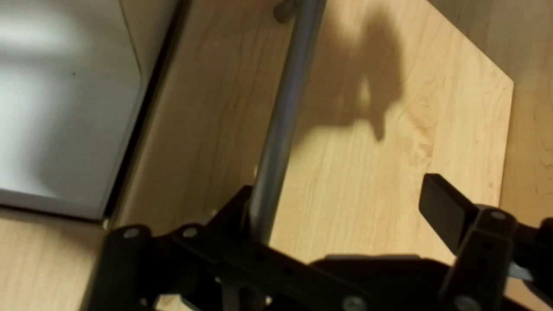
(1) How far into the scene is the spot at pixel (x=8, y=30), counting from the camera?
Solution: About 12.1 centimeters
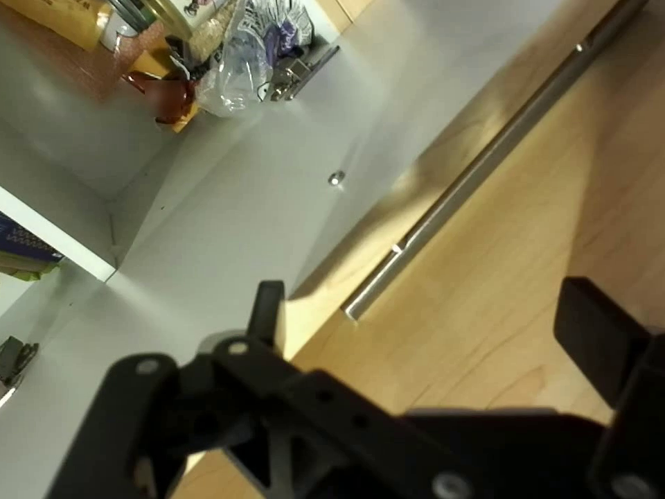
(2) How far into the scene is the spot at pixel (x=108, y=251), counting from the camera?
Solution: About 48.2 centimeters
